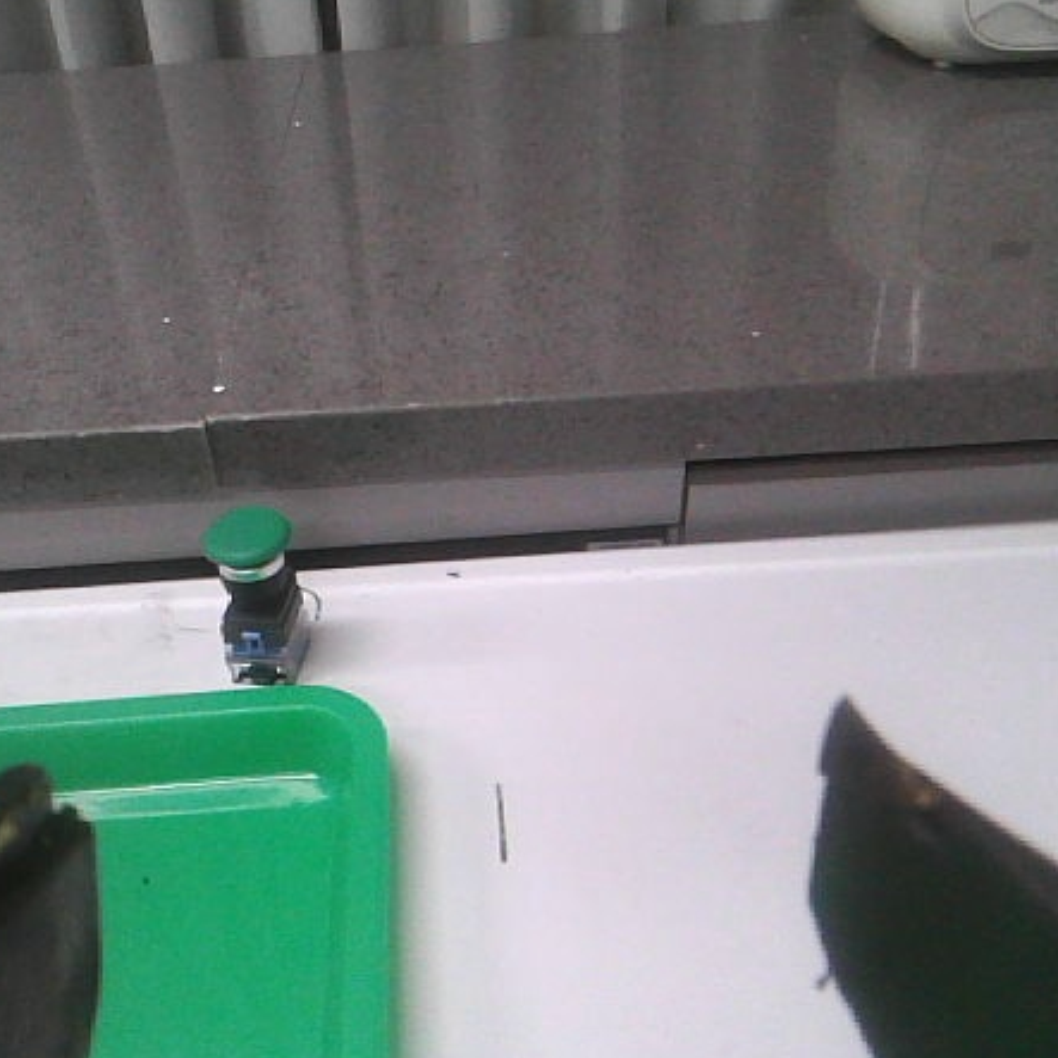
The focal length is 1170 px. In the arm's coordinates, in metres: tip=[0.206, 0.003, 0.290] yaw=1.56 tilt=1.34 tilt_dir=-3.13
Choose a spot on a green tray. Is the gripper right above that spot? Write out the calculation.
Green tray: pixel (211, 906)
Going straight down, the gripper lands: below the picture
Offset right in the picture ≈ -0.109 m
Offset up in the picture ≈ 0.200 m
Picture right, in the arm's axes = (cos(yaw), sin(yaw)) = (cos(1.56), sin(1.56)) = (0.011, 1.000)
Picture up, in the arm's axes = (-sin(yaw), cos(yaw)) = (-1.000, 0.011)
Move = offset right × picture right + offset up × picture up = -0.109 × (0.011, 1.000) + 0.200 × (-1.000, 0.011) = (-0.201, -0.107) m
Goal = tip + move = (0.206, 0.003) + (-0.201, -0.107) = (0.005, -0.104) m
Length of the move = √((-0.201)² + (-0.107)²) = 0.228 m
Lined up (within 0.02 m)? 0.228 ≥ 0.02, so no
